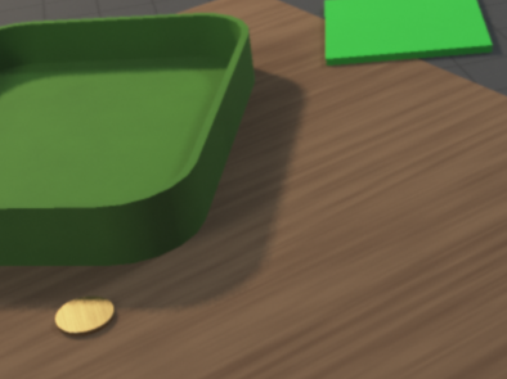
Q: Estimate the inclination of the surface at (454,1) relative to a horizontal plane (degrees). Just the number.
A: 0
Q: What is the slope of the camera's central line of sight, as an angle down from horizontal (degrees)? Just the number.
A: 30
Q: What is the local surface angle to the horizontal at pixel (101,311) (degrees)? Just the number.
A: 0
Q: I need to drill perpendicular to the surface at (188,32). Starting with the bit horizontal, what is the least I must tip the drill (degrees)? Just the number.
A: 0
